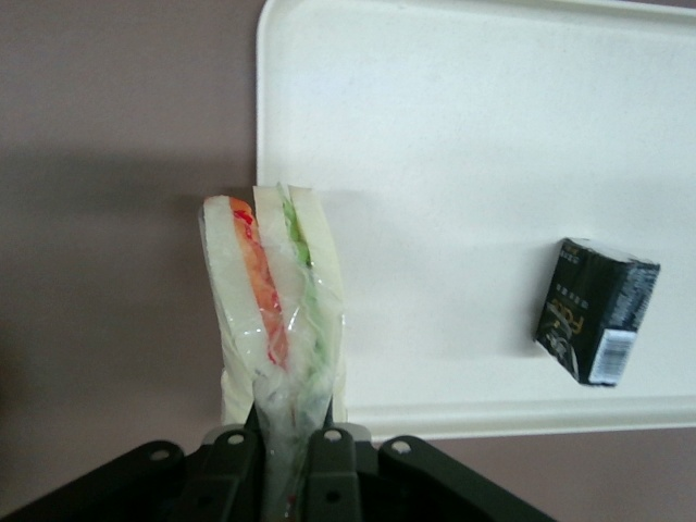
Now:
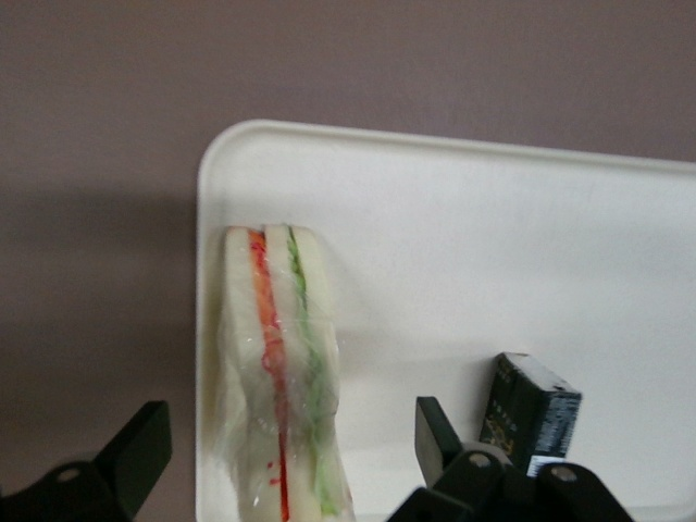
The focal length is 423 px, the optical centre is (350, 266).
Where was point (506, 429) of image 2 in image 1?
[574, 308]
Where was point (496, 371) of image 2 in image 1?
[559, 256]
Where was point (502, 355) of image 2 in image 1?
[566, 239]
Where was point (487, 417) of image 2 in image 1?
[550, 302]
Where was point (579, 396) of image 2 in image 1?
[657, 267]
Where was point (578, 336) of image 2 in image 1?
[643, 220]
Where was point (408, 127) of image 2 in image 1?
out of view
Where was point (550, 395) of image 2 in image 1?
[629, 266]
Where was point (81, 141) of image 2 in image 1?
[121, 0]
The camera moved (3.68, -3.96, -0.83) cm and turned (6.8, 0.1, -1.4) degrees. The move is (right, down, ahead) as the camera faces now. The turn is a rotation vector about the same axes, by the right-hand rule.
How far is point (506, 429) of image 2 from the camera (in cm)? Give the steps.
In image 1: (574, 308)
Lens distortion: small
With the camera's turn undone = (574, 308) rotated by (-6.8, -0.1, 1.4) degrees = (576, 365)
Shift in x = 576 - 506 = 70 px
Pixels from centre = 576 - 350 = 226 px
Depth = (focal length * move right - pixels from centre * move ahead) / shift = (423 * 3.68 - 226 * (-0.83)) / 70 = (1556.64 - (-187.58)) / 70 = 1744.22 / 70 = 24.9 cm
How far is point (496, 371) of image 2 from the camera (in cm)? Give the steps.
In image 1: (559, 256)
Lens distortion: small
With the camera's turn undone = (559, 256) rotated by (-6.8, -0.1, 1.4) degrees = (559, 311)
Shift in x = 559 - 496 = 63 px
Pixels from centre = 559 - 350 = 209 px
Depth = (focal length * move right - pixels from centre * move ahead) / shift = (423 * 3.68 - 209 * (-0.83)) / 63 = (1556.64 - (-173.47)) / 63 = 1730.11 / 63 = 27.5 cm
